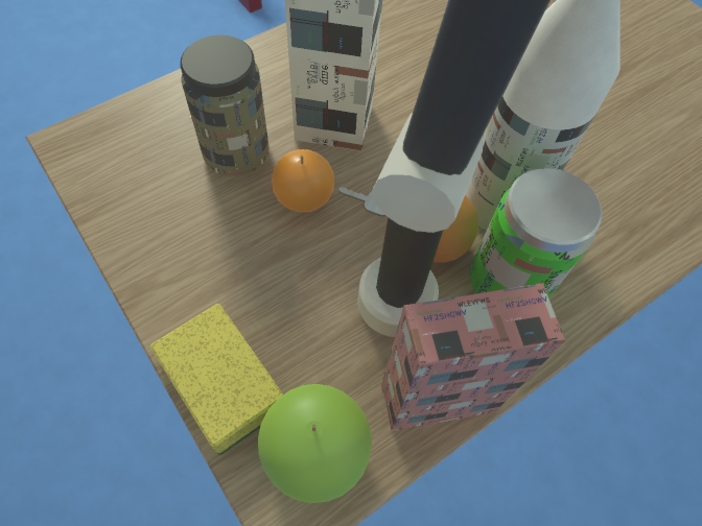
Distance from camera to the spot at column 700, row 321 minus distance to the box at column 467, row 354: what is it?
Around 123.0 centimetres deeper.

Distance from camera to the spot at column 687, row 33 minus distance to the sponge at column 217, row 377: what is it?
Around 26.7 centimetres deeper.

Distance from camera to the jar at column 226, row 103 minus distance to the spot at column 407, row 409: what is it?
Around 8.0 centimetres deeper.

